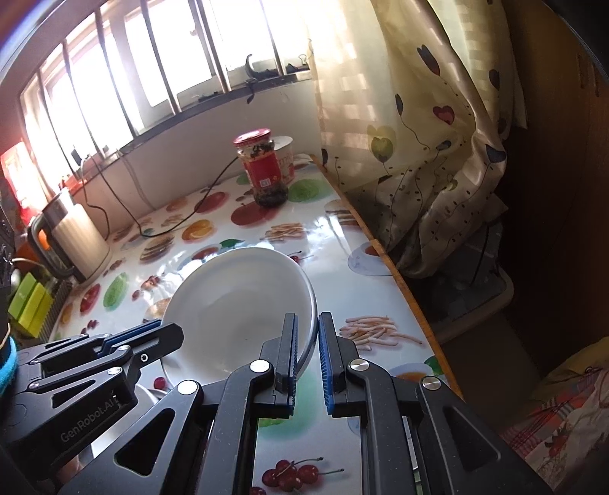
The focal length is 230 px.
1. The spot at pixel <204, 212> vs the bowl @ <240, 305>: is the first one nearer the camera? Return a boolean.
false
2. At what distance from the camera does the white tub @ <286, 158> appear? A rough figure will do.
434 mm
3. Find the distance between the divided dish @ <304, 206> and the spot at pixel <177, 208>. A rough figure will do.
not visible
4. Which is more close to camera, the spot at pixel <215, 157> or the spot at pixel <303, 448>?
the spot at pixel <303, 448>
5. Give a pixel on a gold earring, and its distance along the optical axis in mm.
no gold earring in view
